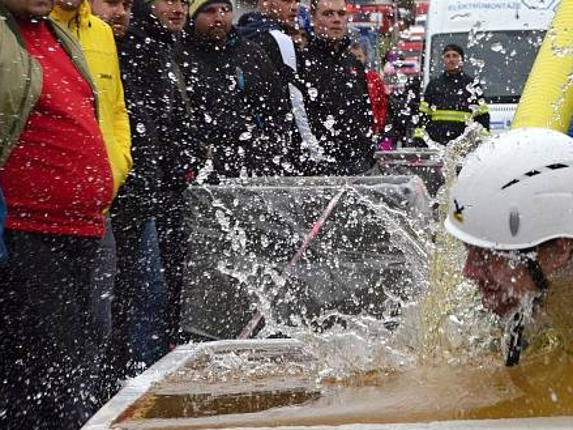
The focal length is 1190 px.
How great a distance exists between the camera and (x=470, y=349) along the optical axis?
3.17 m

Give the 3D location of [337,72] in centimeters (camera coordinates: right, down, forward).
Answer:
(35, -98, 822)

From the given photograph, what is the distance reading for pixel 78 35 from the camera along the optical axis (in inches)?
221

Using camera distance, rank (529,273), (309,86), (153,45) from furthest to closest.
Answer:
(309,86)
(153,45)
(529,273)

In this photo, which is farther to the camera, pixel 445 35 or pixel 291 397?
pixel 445 35

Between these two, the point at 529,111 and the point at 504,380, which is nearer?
the point at 504,380

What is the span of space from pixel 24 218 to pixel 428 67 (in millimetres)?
11518

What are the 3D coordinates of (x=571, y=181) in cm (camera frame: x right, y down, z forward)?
(67, -8, 276)

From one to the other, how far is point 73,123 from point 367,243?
1950 mm

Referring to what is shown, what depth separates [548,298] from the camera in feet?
9.27

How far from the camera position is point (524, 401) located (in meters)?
2.64

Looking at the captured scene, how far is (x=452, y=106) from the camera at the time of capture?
13.5m

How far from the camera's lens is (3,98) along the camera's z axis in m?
4.67

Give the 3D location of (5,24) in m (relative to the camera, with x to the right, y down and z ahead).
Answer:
(-1.10, -0.75, 4.79)

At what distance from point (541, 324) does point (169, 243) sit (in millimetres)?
3940

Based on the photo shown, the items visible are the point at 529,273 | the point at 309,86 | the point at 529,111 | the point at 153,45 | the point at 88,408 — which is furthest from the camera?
the point at 309,86

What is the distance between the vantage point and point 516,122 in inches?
167

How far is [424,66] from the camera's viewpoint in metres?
15.8

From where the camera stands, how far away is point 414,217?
619cm

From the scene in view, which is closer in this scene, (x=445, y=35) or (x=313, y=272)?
(x=313, y=272)

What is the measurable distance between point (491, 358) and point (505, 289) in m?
0.29

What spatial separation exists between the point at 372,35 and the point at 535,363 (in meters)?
20.5

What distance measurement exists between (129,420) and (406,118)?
40.2ft
